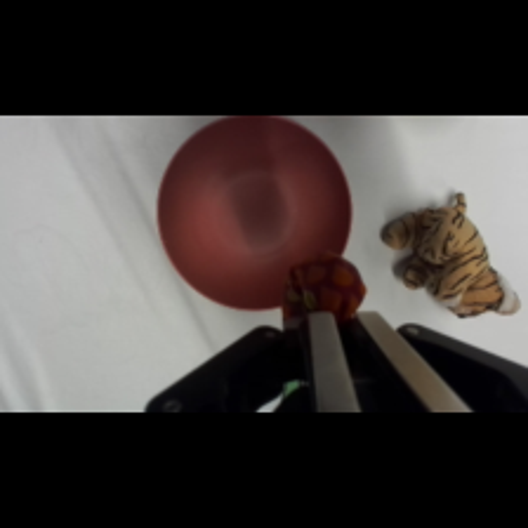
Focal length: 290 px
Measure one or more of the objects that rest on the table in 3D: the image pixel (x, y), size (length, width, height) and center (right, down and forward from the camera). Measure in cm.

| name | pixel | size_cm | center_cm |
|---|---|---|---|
| tiger plush toy | [451, 260] | [12.4, 8.5, 7.5] | [18.9, 0.4, 28.8] |

